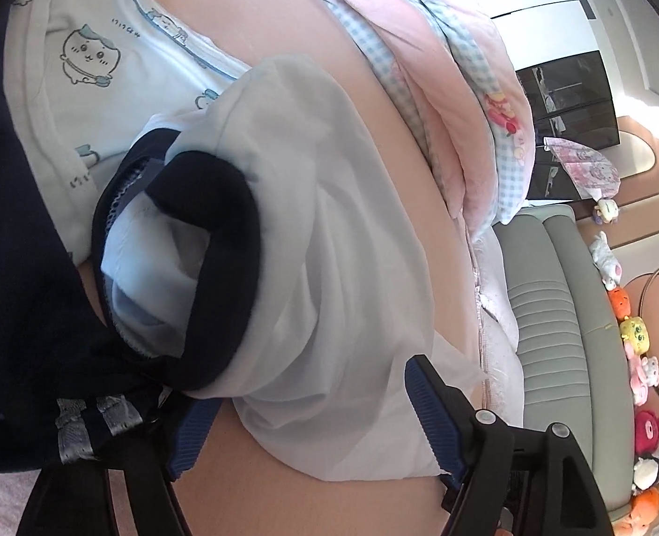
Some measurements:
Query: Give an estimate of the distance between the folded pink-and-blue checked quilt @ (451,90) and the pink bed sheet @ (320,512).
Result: Measured point to point, the folded pink-and-blue checked quilt @ (451,90) and the pink bed sheet @ (320,512) are 710 mm apart.
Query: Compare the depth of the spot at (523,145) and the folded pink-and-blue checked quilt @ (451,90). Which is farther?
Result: Looking at the spot at (523,145) and the folded pink-and-blue checked quilt @ (451,90), the one further back is the spot at (523,145).
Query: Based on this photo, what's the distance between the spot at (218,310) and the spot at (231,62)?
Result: Measured point to point, the spot at (218,310) and the spot at (231,62) are 197 mm apart.
